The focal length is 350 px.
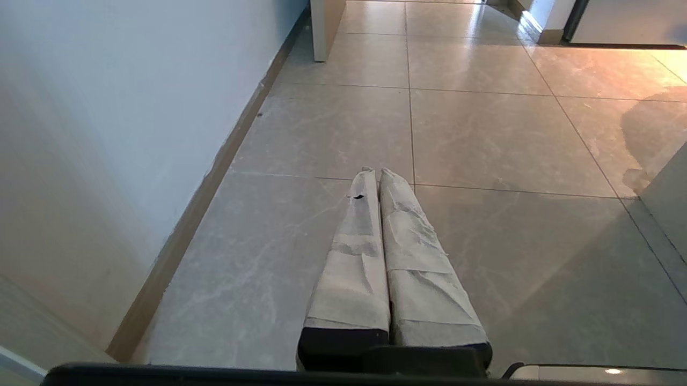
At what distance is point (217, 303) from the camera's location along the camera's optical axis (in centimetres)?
79.9

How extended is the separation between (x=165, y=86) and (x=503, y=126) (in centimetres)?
112.5

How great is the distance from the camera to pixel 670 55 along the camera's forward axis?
68.30 inches

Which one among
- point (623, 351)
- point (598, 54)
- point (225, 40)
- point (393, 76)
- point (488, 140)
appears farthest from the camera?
point (598, 54)

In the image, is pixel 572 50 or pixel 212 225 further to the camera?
pixel 572 50

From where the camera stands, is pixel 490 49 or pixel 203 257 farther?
pixel 490 49

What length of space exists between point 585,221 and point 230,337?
3.187 feet

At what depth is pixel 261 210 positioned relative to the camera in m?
1.001

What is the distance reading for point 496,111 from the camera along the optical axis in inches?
53.99

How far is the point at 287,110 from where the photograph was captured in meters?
1.387

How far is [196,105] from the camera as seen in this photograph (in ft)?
3.092

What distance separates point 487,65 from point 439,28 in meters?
0.510

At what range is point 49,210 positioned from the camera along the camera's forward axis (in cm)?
53.2

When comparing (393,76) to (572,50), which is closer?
(393,76)

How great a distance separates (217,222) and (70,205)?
1.373 feet

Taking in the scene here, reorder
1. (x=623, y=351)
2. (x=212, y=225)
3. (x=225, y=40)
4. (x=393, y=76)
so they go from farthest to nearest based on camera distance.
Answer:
1. (x=393, y=76)
2. (x=225, y=40)
3. (x=212, y=225)
4. (x=623, y=351)

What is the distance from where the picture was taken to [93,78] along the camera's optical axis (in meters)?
0.596

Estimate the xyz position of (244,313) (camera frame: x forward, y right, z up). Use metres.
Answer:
(0.782, -0.220, -0.258)

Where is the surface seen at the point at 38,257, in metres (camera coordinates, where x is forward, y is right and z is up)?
(0.520, -0.453, -0.087)

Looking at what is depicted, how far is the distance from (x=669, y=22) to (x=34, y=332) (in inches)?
101.65

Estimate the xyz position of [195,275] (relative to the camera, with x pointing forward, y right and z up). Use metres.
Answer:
(0.850, -0.359, -0.187)

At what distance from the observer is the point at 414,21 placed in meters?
2.091

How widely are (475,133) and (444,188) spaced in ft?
1.103
